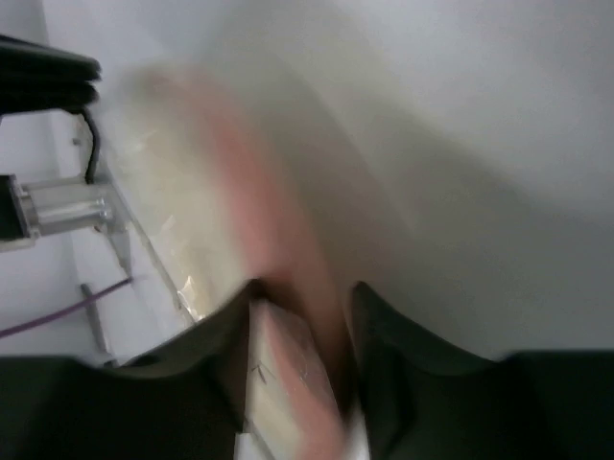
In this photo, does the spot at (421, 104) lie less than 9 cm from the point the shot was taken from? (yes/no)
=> No
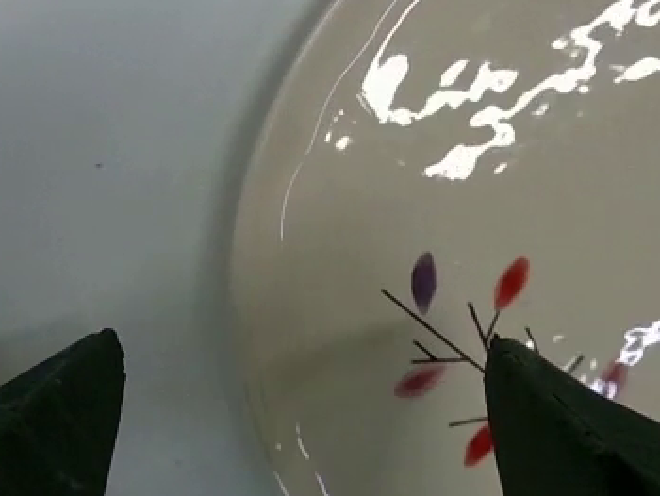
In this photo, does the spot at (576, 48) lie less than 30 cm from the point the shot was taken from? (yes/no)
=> Yes
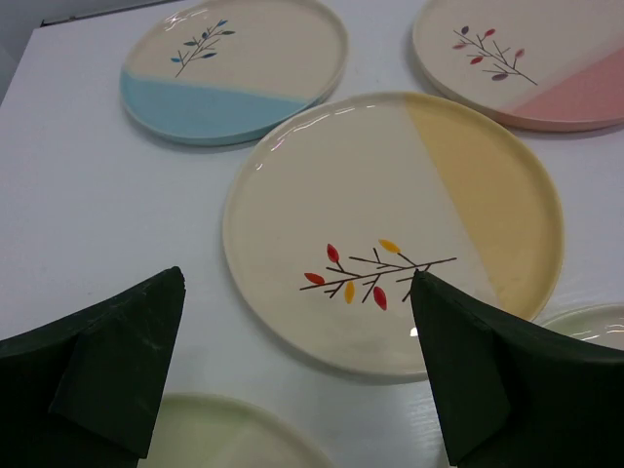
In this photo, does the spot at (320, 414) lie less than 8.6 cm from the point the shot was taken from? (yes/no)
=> No
